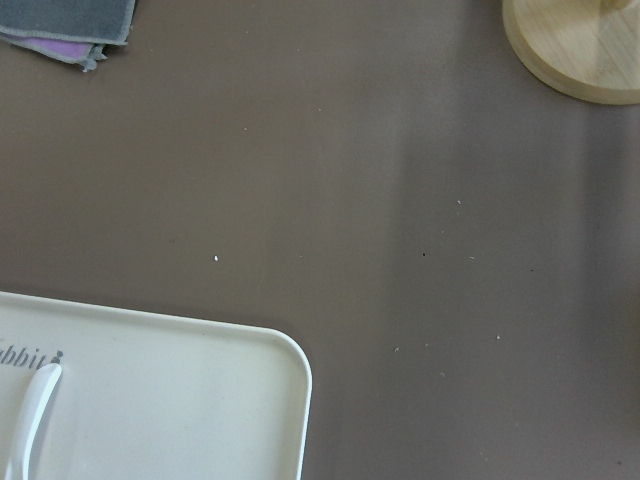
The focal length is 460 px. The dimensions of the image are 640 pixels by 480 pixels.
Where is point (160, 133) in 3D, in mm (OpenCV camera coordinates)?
(-129, -84, 370)

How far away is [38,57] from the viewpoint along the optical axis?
407 mm

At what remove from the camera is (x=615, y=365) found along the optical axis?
0.284 metres

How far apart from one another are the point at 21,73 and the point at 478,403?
0.456 meters

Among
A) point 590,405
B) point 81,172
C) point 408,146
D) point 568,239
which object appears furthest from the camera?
point 81,172

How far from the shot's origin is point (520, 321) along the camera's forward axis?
0.976 ft

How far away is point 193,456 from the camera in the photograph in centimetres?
31.1

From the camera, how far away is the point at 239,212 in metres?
0.345

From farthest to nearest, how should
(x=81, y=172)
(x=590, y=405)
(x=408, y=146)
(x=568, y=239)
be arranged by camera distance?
(x=81, y=172) > (x=408, y=146) > (x=568, y=239) > (x=590, y=405)

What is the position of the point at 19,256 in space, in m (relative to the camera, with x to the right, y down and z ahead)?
(-0.241, 0.014, 0.368)

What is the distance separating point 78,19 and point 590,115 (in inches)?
16.29

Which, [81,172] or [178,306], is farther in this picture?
[81,172]

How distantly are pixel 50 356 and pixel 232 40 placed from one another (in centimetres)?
28.3

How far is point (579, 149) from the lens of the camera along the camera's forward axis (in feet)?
1.030

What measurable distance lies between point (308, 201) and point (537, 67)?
0.186m

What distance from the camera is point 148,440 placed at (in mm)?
318

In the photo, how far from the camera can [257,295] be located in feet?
1.081

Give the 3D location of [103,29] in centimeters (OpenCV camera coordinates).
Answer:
(-18.4, -17.7, 39.0)

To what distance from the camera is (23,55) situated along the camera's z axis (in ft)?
1.345

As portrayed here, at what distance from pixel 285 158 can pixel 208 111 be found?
7.7 cm

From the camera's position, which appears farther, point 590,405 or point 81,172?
point 81,172

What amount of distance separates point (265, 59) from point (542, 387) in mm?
309

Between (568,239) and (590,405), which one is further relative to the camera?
(568,239)
